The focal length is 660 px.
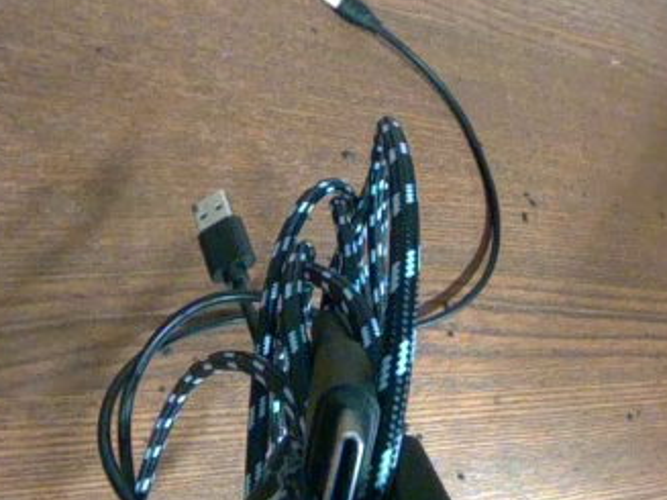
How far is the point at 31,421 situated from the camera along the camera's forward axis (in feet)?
0.69

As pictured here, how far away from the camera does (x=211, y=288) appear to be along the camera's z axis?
0.24 m

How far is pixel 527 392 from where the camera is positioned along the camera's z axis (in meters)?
0.30

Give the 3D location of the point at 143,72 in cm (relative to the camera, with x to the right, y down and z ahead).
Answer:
(-7.1, -6.7, 25.2)

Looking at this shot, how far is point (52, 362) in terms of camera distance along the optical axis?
0.708 ft

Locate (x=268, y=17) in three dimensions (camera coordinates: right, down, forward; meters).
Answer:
(-0.028, -0.099, 0.282)

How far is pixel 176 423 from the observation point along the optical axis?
0.23 metres

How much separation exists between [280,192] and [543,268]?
0.458 ft

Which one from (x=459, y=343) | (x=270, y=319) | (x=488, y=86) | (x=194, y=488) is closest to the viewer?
(x=270, y=319)

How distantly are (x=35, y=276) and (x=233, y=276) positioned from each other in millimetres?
65

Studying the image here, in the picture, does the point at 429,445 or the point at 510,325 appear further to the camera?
the point at 510,325

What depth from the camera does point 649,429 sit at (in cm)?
33.0

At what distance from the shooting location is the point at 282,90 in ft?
0.91

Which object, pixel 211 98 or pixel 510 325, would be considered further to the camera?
pixel 510 325

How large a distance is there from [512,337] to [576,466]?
67 millimetres

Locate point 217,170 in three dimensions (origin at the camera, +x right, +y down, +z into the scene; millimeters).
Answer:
(-44, -31, 256)

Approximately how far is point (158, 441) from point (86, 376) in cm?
3.3

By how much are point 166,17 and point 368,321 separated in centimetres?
20.3

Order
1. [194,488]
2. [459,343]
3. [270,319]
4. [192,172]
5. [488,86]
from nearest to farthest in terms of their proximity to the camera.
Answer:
1. [270,319]
2. [194,488]
3. [192,172]
4. [459,343]
5. [488,86]

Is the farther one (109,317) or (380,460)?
(109,317)

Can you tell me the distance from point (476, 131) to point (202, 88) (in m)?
0.14

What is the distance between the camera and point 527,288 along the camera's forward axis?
0.31 m

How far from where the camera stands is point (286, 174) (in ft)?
0.88
